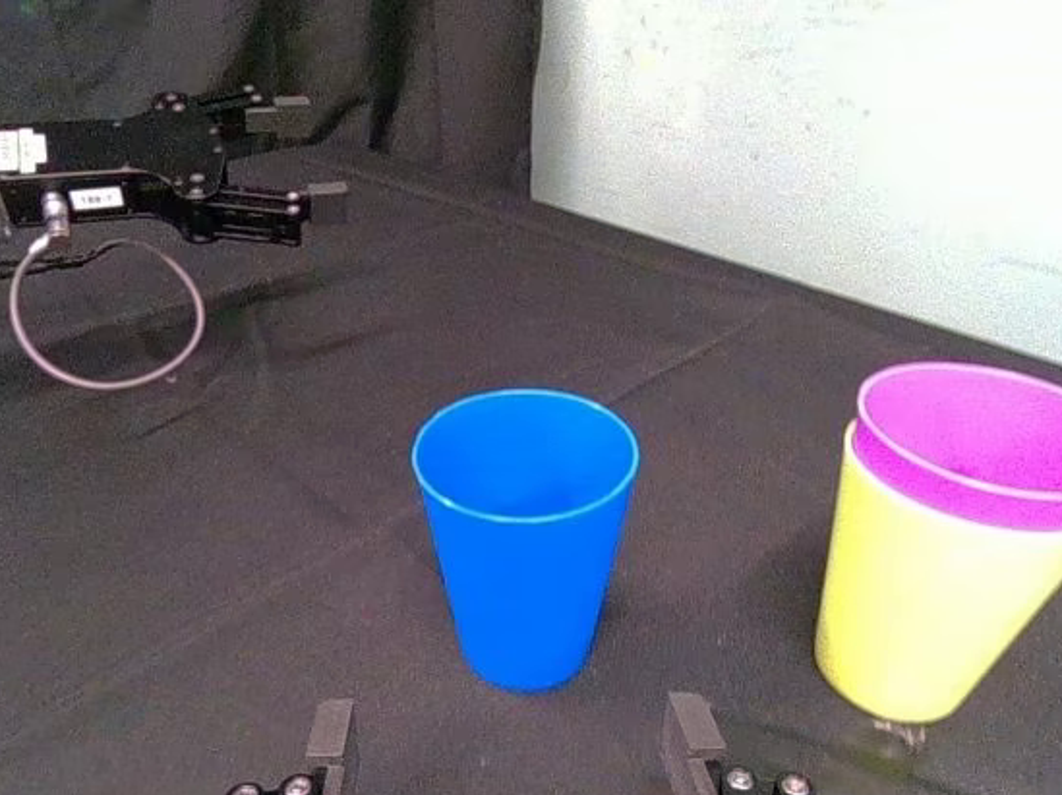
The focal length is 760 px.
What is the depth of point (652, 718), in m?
0.24
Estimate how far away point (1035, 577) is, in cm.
18.4
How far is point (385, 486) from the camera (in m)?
0.34
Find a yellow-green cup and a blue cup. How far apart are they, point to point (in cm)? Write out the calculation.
Yellow-green cup: at (910, 602), depth ≈ 20.0 cm
Blue cup: at (527, 544), depth ≈ 19.8 cm
Gap across the image ≈ 10.3 cm
Depth gap = 20.0 - 19.8 = 0.2 cm
Straight-line distance = sqrt(gap across the image^2 + depth gap^2) = sqrt(10.3^2 + 0.2^2) = 10.3 cm
